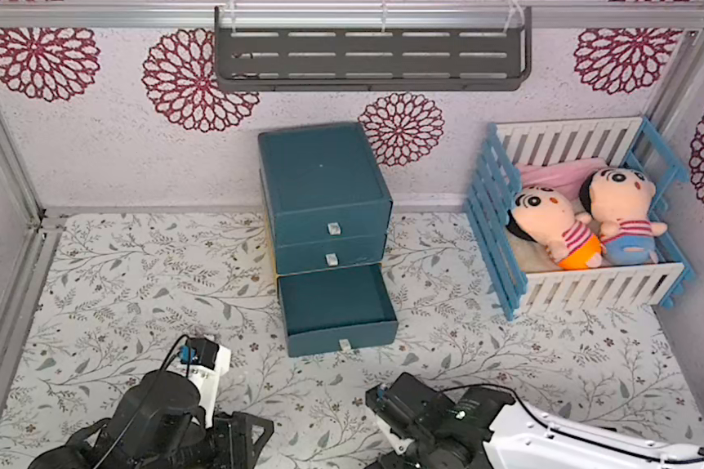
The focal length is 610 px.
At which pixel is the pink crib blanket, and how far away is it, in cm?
(569, 176), 114.8 cm
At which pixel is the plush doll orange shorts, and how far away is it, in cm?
(571, 238), 104.2 cm
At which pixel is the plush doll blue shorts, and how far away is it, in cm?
(617, 199), 104.2 cm
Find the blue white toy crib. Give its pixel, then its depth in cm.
(572, 212), 105.8 cm
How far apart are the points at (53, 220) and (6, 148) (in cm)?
18.2
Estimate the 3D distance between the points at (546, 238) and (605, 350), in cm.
21.3
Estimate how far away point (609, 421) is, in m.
0.949
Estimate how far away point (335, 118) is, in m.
1.132
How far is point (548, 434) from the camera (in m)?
0.554
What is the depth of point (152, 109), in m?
1.107
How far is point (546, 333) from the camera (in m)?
1.055
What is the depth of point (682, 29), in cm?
98.1
